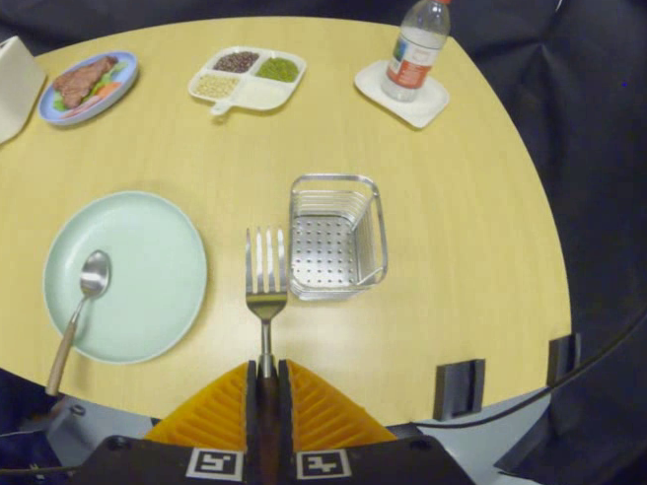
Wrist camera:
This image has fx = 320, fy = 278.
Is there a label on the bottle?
Yes, there is.
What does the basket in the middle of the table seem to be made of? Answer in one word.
Metal
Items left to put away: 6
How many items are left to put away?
There are 6 items left to put away.
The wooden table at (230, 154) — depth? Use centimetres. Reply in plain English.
37.2 centimeters from the camera.
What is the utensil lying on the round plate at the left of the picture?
It is a spoon.
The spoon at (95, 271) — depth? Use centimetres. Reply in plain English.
28.9 centimeters, roughly.
